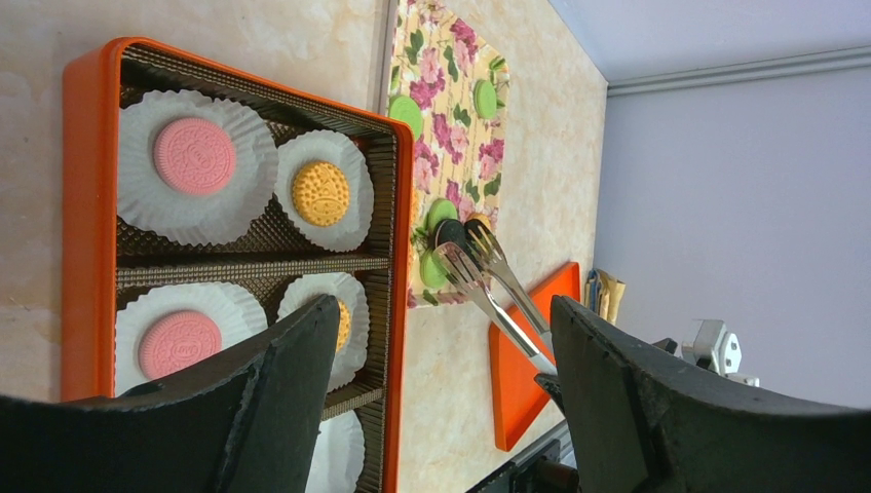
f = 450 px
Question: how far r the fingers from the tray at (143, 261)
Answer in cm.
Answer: 17.4 cm.

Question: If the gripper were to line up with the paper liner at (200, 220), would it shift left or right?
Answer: Left.

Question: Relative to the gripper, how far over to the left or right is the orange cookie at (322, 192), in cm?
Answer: Left: 8.9 cm.

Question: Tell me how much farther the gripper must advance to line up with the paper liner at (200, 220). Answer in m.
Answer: 0.100 m.

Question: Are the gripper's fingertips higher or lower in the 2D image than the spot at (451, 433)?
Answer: Higher.

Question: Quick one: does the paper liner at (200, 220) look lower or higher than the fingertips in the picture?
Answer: Higher.

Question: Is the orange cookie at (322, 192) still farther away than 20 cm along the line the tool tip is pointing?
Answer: No.

